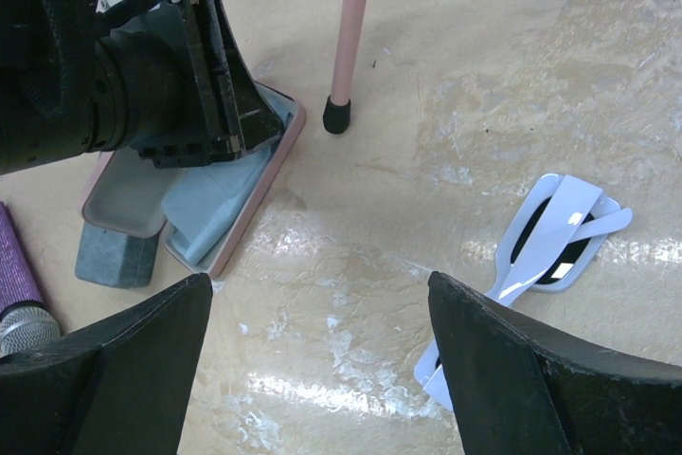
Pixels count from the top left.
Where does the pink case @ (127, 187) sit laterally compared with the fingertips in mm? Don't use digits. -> Left by one hundred forty-eight millimetres.
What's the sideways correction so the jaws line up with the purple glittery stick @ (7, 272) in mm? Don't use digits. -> Left by three hundred thirty millimetres.
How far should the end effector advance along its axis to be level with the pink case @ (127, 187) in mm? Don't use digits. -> One hundred sixty-three millimetres.
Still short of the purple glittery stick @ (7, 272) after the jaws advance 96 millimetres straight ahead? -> Yes.
